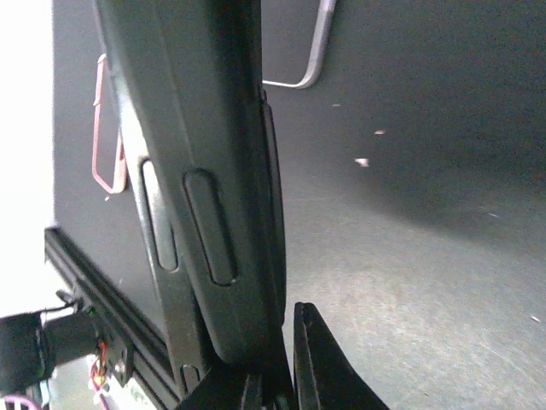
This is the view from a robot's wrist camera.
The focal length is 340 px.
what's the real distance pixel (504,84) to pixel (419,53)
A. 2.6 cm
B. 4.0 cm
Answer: B. 4.0 cm
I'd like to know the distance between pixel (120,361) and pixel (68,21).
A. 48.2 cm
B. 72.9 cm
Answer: A. 48.2 cm
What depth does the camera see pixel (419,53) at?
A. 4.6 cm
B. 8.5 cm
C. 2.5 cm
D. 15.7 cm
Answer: D. 15.7 cm
